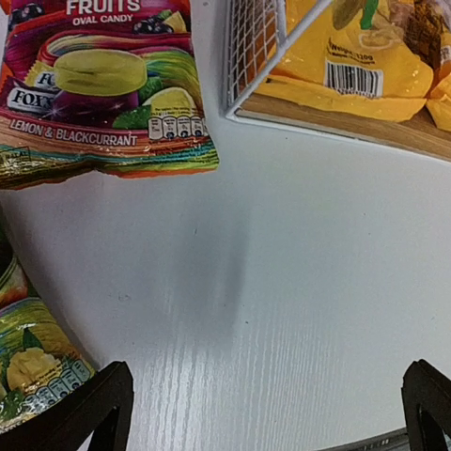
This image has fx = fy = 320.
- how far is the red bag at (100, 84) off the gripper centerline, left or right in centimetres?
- Left: 8.9 cm.
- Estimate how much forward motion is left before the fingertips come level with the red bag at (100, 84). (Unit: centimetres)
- 9.7 cm.
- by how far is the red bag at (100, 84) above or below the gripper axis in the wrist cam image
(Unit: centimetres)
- Up: 9.2 cm.
